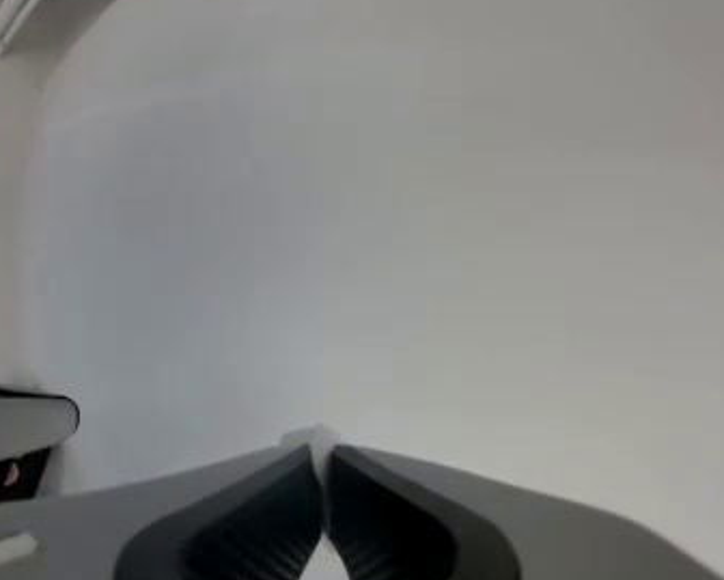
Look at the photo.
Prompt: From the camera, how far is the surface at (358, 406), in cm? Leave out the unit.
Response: 45.0

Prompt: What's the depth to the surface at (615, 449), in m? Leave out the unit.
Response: 0.340

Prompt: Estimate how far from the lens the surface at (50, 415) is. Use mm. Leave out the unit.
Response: 127

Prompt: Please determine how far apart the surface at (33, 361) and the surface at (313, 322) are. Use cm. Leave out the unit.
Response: 117.0

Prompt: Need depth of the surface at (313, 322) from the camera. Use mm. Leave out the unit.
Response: 479

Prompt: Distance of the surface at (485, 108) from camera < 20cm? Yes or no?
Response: no

